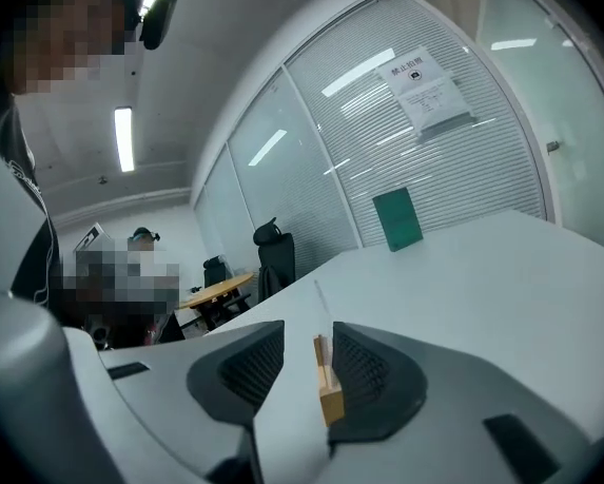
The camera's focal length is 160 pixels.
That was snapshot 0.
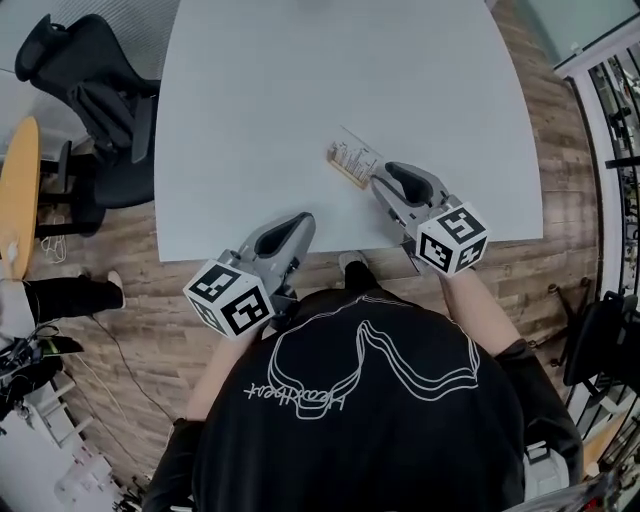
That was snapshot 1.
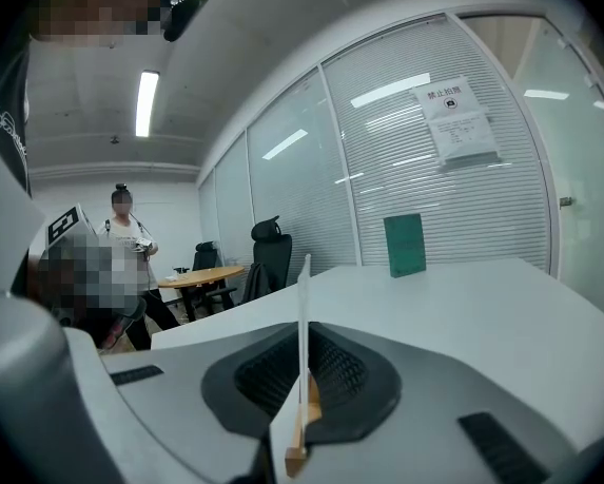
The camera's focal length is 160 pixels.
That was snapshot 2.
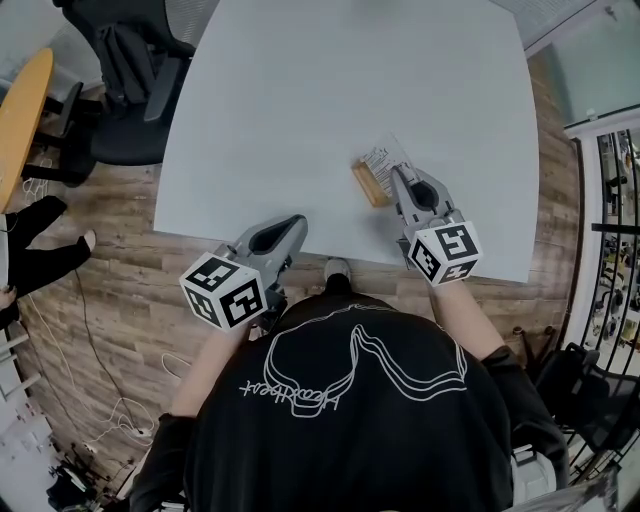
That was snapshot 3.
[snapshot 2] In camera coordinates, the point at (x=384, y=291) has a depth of 19.6 in.
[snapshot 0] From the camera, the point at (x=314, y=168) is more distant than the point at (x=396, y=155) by 14.4 in.
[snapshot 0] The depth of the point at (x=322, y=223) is 46.0 in.
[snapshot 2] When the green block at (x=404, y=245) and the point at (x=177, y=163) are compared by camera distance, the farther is the point at (x=177, y=163).
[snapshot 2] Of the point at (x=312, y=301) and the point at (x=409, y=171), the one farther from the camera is the point at (x=409, y=171).
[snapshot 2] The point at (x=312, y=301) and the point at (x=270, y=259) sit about 27.4 in from each other.
